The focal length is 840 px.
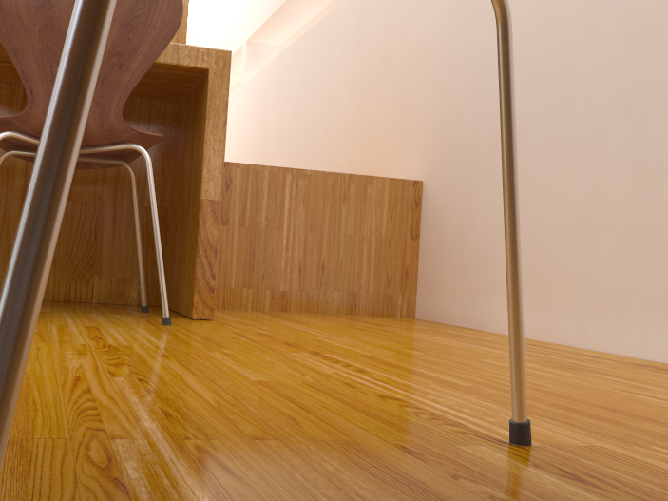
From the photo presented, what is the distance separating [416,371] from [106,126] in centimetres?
85

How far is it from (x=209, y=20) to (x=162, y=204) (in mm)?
5068

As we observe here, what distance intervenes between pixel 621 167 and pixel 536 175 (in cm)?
30

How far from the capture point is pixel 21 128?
5.30ft

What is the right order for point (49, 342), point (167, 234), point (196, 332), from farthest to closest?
point (167, 234), point (196, 332), point (49, 342)

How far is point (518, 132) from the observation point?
6.83 ft

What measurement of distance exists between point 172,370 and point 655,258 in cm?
101

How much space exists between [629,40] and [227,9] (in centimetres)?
431

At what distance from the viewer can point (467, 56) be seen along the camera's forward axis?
236cm

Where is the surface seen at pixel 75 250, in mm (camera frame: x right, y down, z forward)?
(-683, 0, 2191)

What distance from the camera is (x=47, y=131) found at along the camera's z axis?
0.25m

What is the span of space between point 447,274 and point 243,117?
284cm

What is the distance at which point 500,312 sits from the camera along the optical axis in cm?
211

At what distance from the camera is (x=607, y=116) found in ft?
5.78

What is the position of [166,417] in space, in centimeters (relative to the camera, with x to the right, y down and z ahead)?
(-14, 14, 69)

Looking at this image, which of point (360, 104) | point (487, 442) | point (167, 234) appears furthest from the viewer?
point (360, 104)

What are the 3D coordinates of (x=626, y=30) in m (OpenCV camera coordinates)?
(0.59, -0.44, 1.72)

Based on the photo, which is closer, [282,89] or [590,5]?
[590,5]

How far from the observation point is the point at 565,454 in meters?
0.66

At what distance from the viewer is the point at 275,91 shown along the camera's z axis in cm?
430

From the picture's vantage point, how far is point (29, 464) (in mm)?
509

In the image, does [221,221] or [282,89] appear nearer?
[221,221]

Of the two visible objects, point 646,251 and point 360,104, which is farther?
point 360,104
